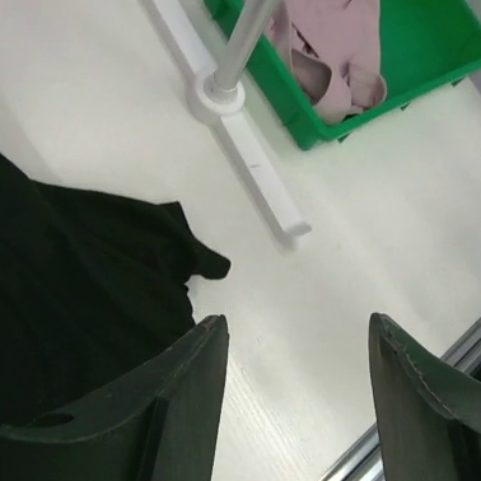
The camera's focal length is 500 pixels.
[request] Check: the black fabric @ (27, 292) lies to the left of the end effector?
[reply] yes
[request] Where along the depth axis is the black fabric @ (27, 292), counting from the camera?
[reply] 34.8 centimeters or so.
